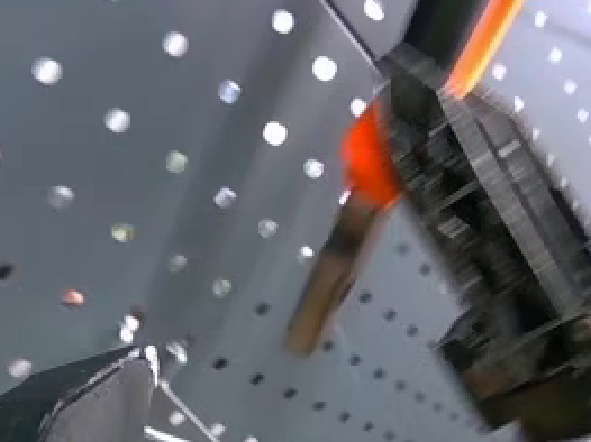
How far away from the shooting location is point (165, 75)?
0.25 meters

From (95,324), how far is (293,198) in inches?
3.09

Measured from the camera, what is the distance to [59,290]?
0.26 metres

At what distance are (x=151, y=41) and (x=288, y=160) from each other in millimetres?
71

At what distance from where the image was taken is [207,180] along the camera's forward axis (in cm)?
27.7

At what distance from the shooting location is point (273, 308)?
331 mm

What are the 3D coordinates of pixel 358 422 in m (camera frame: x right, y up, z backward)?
(0.030, -0.097, -0.419)

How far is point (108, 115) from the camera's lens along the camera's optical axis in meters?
0.24

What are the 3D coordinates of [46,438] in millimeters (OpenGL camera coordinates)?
(-21, -19, -77)

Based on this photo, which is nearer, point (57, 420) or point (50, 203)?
point (57, 420)

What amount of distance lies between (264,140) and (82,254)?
6.6 centimetres

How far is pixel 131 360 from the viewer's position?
10.1 centimetres

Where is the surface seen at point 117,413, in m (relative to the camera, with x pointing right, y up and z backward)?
(-0.019, -0.021, -0.096)

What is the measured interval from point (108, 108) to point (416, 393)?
0.848 feet

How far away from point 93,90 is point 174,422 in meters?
0.14

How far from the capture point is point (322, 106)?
29.3 cm

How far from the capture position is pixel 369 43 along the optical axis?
292 millimetres

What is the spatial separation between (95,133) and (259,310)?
0.355 feet

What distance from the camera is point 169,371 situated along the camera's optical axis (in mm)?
309
